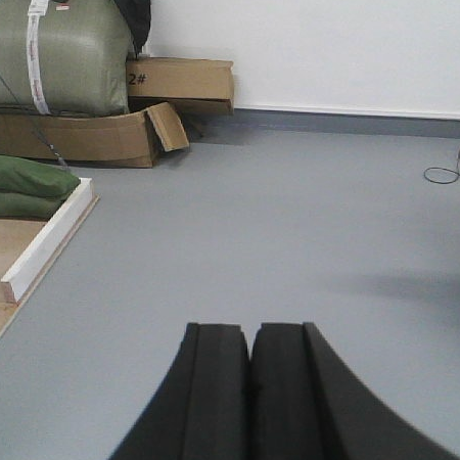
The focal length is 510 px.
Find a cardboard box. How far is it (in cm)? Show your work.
Position in the image: (199, 86)
Edge pixels: (179, 112), (181, 59)
Span in pixels = √((181 − 179)² + (112 − 59)²) = 53 px
Actual span ≈ 25.3 cm
Distance from the camera = focal length × actual span / span in pixels = 510 × 25.3 / 53 = 243.5 cm
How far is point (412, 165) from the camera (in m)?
2.42
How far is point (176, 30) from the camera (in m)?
2.55
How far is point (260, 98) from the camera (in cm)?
269.9
